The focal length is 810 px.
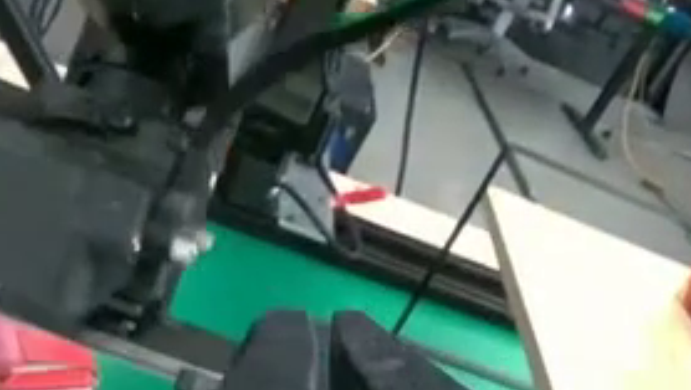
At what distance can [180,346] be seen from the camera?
0.233 meters

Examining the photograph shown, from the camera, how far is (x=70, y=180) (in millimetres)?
176

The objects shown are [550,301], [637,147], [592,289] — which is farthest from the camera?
[637,147]

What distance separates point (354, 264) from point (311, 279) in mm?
51

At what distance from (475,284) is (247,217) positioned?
8.62 inches

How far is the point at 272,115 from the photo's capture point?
628mm

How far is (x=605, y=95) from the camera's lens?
15.033 ft

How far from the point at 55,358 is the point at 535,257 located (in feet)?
1.037

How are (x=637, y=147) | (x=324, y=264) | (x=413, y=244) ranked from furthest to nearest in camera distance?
1. (x=637, y=147)
2. (x=413, y=244)
3. (x=324, y=264)

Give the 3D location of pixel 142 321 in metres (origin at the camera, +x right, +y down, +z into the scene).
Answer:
(-0.059, 0.037, 0.228)

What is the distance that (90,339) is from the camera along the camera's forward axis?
22.7 cm

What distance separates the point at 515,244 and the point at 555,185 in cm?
312.9

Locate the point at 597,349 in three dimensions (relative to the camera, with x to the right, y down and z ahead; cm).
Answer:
(13.2, 8.2, 44.1)

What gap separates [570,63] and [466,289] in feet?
13.154

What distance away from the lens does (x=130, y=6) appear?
6.85 inches

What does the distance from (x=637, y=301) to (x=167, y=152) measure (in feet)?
1.251

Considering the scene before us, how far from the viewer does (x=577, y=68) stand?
4517 mm

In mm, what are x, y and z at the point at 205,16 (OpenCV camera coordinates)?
(-33, -41, 187)

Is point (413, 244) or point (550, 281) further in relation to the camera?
point (413, 244)

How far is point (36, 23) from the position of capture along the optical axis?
604 mm

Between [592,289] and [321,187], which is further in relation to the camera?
[321,187]

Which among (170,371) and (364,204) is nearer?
(170,371)

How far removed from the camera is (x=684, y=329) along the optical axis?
0.512 m
